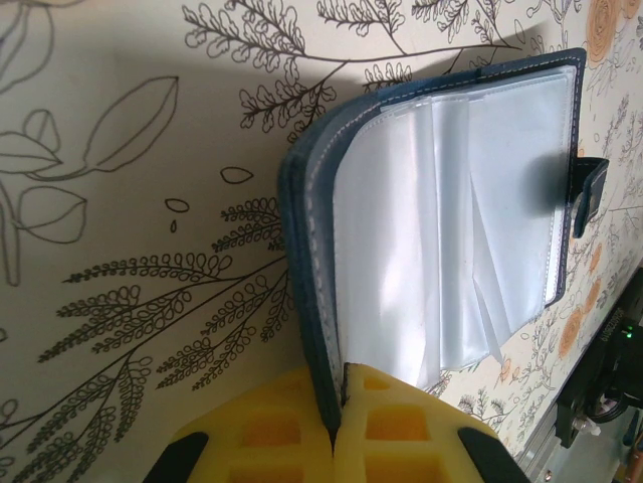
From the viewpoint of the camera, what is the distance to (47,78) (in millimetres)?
55

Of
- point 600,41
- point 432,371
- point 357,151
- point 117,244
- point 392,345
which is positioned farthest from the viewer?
point 600,41

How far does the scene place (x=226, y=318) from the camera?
8.5cm

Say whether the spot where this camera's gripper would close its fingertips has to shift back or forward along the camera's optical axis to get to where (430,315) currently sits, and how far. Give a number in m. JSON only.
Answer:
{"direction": "forward", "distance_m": 0.031}

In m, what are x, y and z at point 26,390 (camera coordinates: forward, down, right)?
(0.063, 0.024, -0.049)

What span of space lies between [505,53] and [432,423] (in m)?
0.12

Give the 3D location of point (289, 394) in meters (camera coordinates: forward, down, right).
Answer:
(0.075, 0.029, -0.007)

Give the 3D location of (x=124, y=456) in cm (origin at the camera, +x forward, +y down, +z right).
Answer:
(7.7, 4.3, -4.0)

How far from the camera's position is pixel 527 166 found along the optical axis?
132 mm

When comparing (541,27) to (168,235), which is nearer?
(168,235)

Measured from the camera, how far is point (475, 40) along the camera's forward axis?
0.392 ft

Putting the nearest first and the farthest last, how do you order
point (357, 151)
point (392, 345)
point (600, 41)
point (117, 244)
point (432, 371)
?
point (117, 244)
point (357, 151)
point (392, 345)
point (432, 371)
point (600, 41)

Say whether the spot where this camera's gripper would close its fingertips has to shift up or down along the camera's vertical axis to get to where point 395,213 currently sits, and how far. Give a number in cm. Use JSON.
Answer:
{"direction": "up", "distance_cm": 4.2}

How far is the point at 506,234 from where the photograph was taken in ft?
0.45

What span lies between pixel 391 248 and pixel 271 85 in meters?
0.05

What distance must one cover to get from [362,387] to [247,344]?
2.9cm

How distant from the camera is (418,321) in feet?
0.40

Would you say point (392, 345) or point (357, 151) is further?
point (392, 345)

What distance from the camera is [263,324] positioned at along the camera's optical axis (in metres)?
0.09

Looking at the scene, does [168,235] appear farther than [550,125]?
No

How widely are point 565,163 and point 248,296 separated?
0.13 metres

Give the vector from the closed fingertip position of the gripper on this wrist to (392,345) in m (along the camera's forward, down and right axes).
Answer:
(0.020, -0.004, 0.018)

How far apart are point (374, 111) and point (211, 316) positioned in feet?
0.19

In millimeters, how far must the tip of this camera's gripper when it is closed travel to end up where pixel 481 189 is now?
75

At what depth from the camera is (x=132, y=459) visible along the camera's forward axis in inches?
3.09

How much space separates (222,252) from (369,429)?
44 millimetres

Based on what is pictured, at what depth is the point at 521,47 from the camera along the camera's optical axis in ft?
0.45
